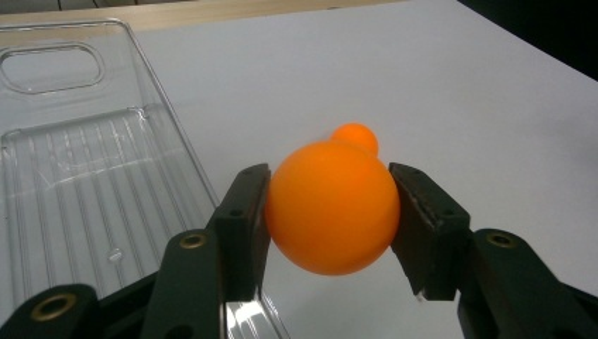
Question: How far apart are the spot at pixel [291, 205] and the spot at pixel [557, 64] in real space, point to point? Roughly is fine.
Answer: Somewhere around 600 mm.

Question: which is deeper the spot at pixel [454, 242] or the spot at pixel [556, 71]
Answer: The spot at pixel [556, 71], by depth.

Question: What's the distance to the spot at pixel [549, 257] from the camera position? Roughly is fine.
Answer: Estimated at 235 mm.

